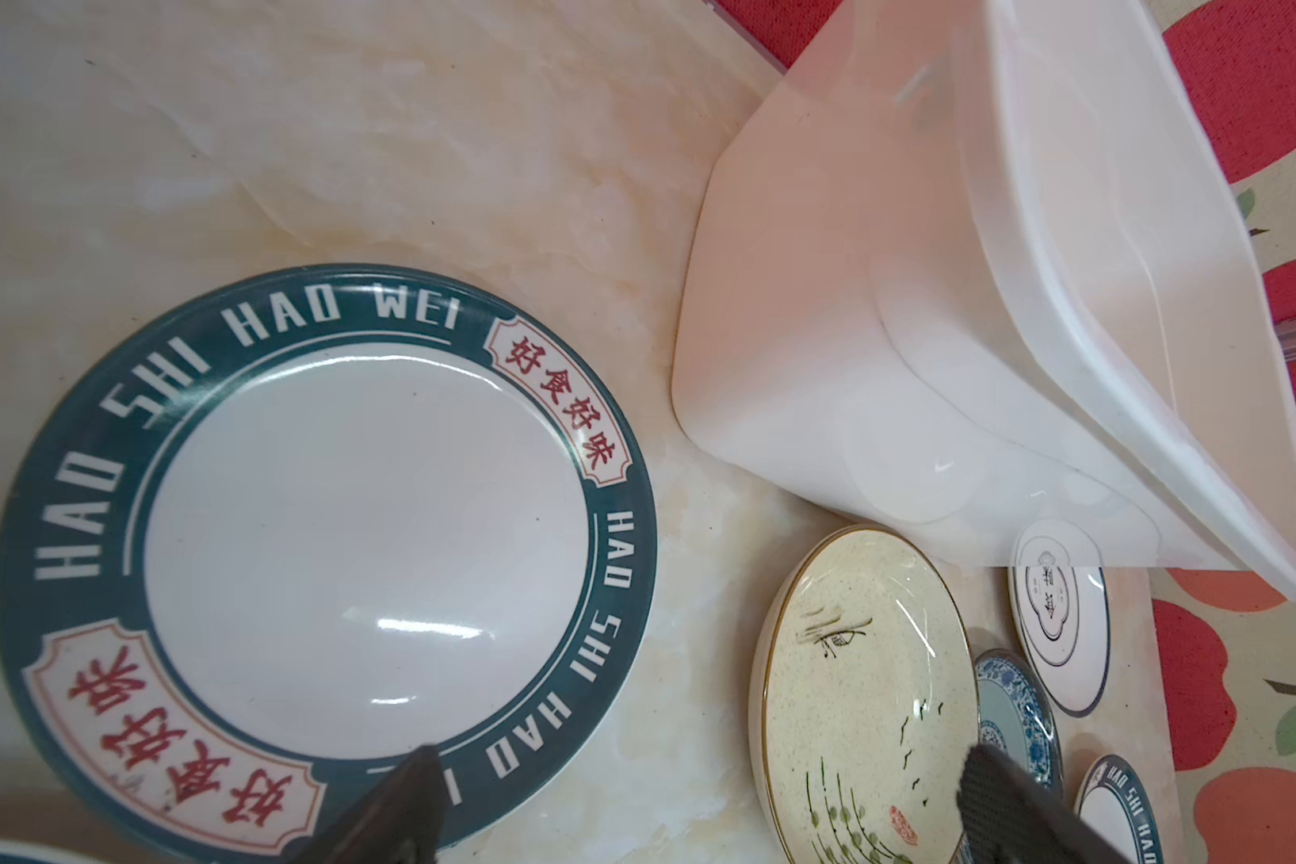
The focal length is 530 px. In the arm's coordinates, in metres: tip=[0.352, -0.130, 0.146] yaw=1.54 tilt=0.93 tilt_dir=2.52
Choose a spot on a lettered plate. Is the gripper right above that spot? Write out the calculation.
Lettered plate: pixel (326, 536)
Where the gripper would land: (499, 692)
Error right in the image ≈ -0.060 m
Error up in the image ≈ 0.049 m
Image right, in the arm's axes = (cos(yaw), sin(yaw)) = (cos(1.54), sin(1.54)) = (0.031, 1.000)
Image up, in the arm's axes = (-sin(yaw), cos(yaw)) = (-1.000, 0.031)
Move = error right × image right + error up × image up = -0.060 × (0.031, 1.000) + 0.049 × (-1.000, 0.031) = (-0.051, -0.058) m
Goal = tip + move = (0.352, -0.130) + (-0.051, -0.058) = (0.301, -0.188) m
Length of the move = √((-0.051)² + (-0.058)²) = 0.077 m
Lined up (within 0.02 m)? 0.077 ≥ 0.02, so no
